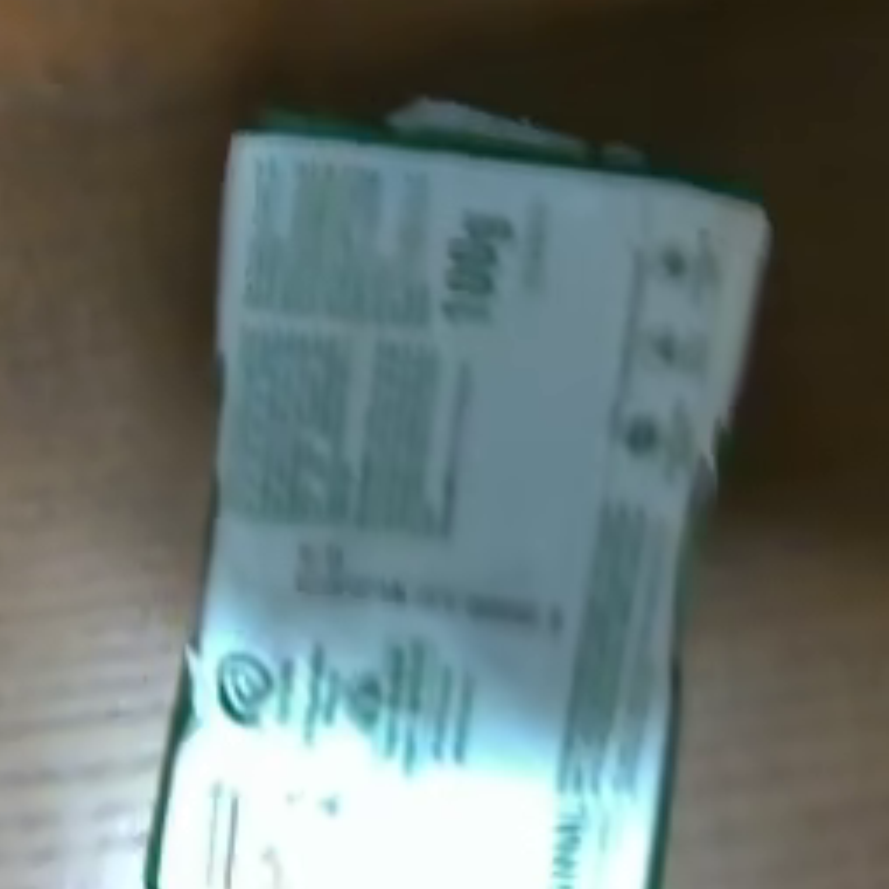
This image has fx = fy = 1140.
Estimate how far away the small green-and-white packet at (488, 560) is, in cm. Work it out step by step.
Physical size ≈ 4.9 cm
Endpoints: (211, 528), (684, 584)
Size in pixels = √((684 − 211)² + (584 − 528)²) = 476 px
Distance = focal length × physical size ÷ size in pixels = 1140 × 4.9 ÷ 476 = 11.7 cm
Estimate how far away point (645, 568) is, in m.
0.12
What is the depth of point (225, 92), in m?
0.14
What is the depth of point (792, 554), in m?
0.14
